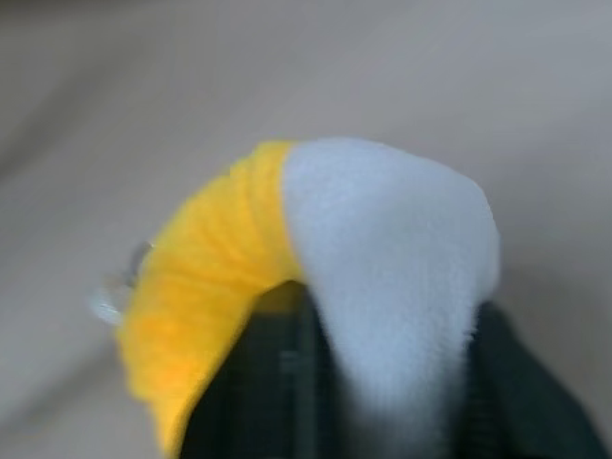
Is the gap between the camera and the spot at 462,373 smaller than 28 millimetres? no
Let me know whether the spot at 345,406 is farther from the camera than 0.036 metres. yes
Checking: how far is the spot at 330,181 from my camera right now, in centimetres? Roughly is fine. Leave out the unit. 8
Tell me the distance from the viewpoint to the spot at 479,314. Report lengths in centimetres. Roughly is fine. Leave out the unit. 7
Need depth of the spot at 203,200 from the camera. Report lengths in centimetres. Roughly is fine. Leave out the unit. 10
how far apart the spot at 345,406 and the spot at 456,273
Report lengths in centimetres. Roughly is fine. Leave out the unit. 2
